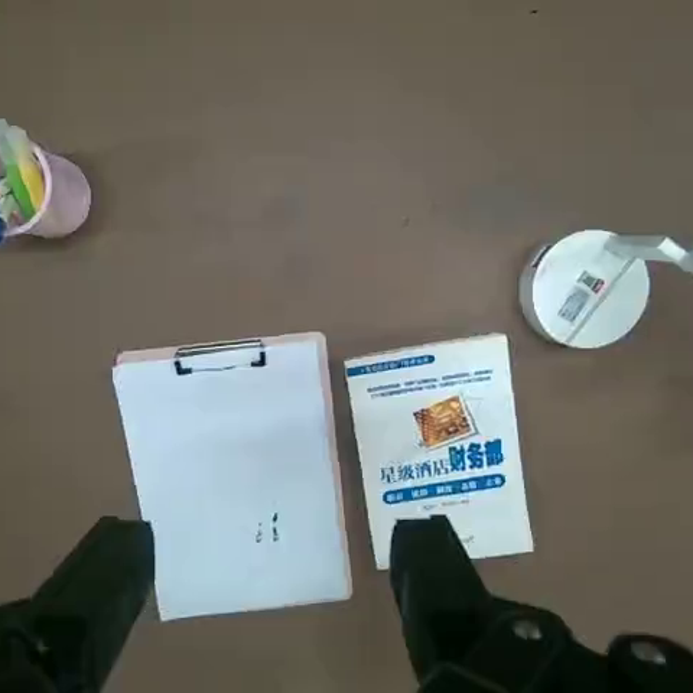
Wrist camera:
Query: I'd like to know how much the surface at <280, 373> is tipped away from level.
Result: 1 deg
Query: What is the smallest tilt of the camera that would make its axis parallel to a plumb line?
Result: 9 deg
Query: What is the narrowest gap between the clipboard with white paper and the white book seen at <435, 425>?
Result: 1.8 cm
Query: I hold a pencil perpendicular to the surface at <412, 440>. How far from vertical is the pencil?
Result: 2 deg
